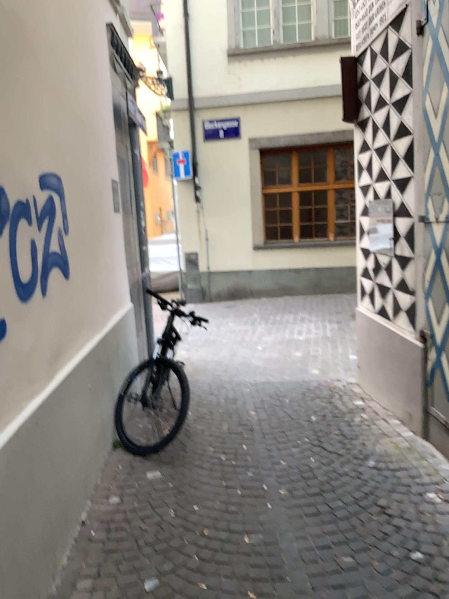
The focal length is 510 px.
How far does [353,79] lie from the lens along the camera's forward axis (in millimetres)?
4328

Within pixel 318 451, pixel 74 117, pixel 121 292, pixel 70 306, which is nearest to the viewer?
pixel 70 306

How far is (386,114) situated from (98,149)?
2.11 meters

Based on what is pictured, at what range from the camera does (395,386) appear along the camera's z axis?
3781 millimetres

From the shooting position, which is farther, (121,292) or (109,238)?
(121,292)

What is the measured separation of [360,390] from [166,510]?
2.37 metres

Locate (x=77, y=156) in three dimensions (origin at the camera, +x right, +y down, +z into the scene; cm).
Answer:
(-93, -89, 318)

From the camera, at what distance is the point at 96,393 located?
315cm

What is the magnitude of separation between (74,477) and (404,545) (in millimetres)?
1640

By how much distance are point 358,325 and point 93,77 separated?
2.93 metres

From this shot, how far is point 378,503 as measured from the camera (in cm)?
272

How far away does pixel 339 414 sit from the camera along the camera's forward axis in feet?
13.3

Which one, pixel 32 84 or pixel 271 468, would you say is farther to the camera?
pixel 271 468

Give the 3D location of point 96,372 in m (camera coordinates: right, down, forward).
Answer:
(-0.82, 0.47, 3.19)

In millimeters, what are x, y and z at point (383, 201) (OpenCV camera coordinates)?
(1185, -723, 3787)

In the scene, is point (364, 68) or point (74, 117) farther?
point (364, 68)

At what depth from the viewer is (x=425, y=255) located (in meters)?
3.14

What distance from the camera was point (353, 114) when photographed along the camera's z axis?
4348 millimetres

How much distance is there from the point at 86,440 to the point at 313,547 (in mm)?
1349

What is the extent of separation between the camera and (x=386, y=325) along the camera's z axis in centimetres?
395

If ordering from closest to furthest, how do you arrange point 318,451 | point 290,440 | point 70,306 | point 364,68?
point 70,306, point 318,451, point 290,440, point 364,68

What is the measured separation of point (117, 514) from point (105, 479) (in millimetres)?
413

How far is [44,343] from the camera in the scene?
2307mm
